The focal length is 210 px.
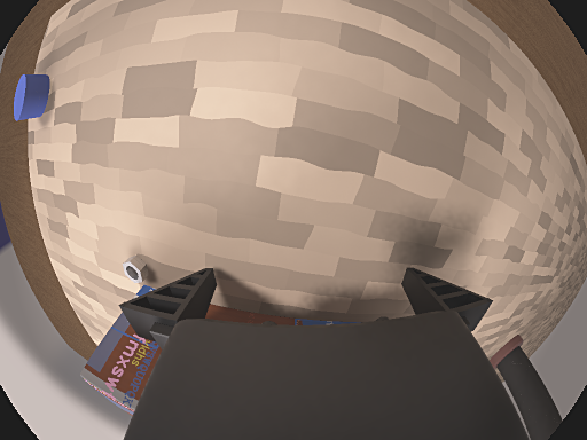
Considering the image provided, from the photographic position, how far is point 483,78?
0.210ft

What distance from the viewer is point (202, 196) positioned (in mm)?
94

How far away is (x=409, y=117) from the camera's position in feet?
0.257

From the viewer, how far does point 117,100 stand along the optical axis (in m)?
0.072

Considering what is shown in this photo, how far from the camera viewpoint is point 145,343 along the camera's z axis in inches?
3.12

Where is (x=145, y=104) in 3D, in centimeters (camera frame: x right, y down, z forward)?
(-7.4, -5.8, 7.5)

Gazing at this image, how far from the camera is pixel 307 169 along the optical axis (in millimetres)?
89

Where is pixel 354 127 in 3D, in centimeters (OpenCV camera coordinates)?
(2.7, -4.0, 8.2)

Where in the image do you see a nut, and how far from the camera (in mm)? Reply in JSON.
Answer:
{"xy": [139, 266], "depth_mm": 105}

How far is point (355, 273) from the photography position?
11.1 cm

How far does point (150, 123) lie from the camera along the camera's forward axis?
0.079 meters
